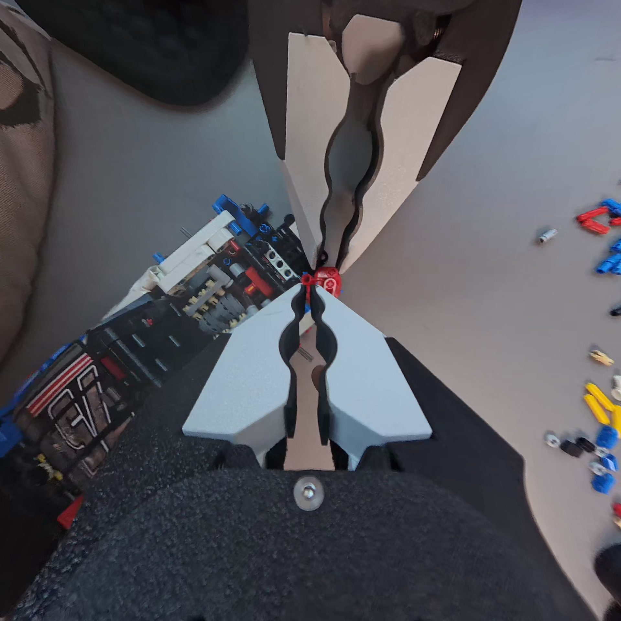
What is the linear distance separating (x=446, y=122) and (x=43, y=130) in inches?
10.33

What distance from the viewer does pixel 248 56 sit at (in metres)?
0.182

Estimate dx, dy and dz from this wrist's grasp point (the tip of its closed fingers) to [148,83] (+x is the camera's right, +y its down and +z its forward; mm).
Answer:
(-113, -143, 28)

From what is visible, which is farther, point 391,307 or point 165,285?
point 391,307

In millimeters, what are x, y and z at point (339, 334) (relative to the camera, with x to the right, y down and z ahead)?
(11, 9, 96)

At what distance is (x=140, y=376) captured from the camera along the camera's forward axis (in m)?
0.119

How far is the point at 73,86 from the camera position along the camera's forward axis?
0.196 m

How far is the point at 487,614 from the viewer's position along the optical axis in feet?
0.122

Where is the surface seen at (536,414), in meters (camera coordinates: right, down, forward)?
(0.165, 0.076, 0.190)

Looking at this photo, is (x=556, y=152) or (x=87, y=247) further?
(x=87, y=247)

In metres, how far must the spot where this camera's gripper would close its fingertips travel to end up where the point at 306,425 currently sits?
0.121

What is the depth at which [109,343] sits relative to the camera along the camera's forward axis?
117mm

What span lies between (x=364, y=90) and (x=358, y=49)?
0.266ft

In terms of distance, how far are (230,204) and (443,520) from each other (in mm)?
182

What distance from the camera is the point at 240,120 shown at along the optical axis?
0.613ft

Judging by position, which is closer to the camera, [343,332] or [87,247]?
[343,332]

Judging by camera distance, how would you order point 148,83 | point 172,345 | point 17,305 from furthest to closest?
1. point 17,305
2. point 148,83
3. point 172,345

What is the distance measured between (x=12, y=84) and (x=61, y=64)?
0.182ft

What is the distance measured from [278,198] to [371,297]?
9.9 cm

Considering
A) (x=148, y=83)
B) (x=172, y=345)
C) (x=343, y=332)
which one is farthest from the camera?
(x=148, y=83)

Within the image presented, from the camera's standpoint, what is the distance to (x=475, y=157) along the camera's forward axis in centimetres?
17.4

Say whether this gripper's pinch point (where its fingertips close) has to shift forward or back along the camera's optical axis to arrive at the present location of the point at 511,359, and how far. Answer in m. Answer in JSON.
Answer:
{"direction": "forward", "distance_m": 0.034}

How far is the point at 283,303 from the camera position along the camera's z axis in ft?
0.373

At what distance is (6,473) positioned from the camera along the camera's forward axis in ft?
0.582

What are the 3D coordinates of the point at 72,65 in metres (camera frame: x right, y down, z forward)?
(-0.178, -0.183, 0.195)

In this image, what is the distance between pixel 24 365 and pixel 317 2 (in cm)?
32.6

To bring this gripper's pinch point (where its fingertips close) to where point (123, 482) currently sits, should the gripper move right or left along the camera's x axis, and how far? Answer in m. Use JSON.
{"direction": "left", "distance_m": 0.039}
